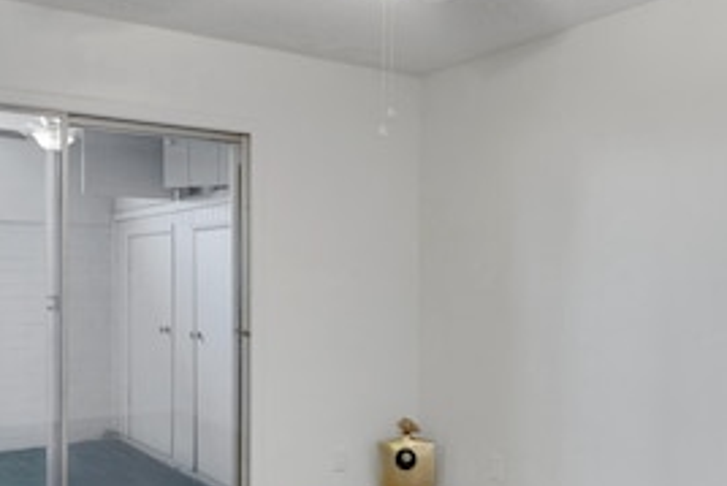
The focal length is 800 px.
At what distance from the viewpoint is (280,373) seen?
4295 mm

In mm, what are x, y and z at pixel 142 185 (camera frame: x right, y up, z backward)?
(-1082, 274, -4058)

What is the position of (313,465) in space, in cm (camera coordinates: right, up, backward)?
(-26, -122, -436)

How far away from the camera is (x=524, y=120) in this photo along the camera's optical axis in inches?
162

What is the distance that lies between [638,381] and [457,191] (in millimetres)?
1582

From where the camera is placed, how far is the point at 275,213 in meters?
4.33

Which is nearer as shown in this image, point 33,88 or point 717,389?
point 717,389

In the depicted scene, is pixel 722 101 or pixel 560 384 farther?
pixel 560 384

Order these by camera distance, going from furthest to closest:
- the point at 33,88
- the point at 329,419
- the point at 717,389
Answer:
the point at 329,419
the point at 33,88
the point at 717,389

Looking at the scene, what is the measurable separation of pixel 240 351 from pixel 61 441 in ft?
3.15

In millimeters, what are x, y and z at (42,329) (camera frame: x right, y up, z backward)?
(-1454, -403, -3736)

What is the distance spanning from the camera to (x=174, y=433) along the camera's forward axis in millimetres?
4098

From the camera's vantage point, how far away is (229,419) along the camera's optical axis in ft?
13.8

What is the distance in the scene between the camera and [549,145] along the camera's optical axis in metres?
3.97

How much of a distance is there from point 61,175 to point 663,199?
8.88 ft

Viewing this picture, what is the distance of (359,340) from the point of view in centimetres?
458

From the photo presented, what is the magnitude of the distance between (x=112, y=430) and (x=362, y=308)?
149cm

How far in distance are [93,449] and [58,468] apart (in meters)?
0.17

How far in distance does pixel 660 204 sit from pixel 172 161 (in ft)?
7.79

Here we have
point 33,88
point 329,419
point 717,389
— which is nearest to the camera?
point 717,389

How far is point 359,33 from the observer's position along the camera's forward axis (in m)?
4.03

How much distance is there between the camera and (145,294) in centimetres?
405

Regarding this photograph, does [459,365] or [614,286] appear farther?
[459,365]
